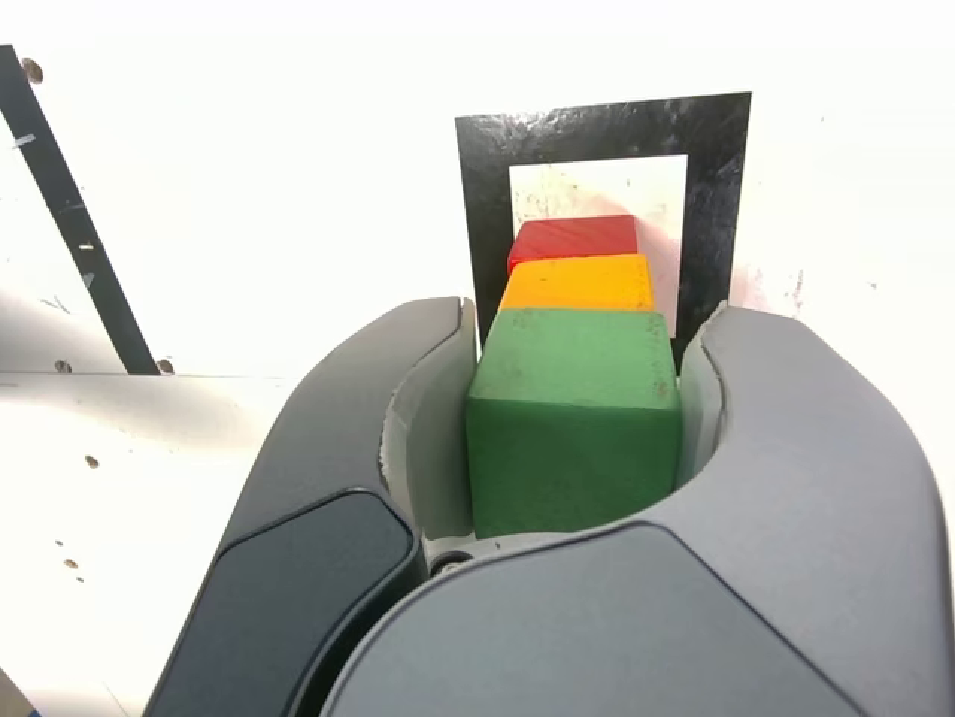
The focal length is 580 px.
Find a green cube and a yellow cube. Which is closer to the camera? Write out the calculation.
Green cube: at (572, 414), depth ≈ 10.4 cm
Yellow cube: at (582, 283), depth ≈ 16.1 cm
Depths: 10.4 < 16.1
Closer: green cube
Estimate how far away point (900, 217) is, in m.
0.194
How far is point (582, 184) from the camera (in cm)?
20.9
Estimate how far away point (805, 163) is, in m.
0.191
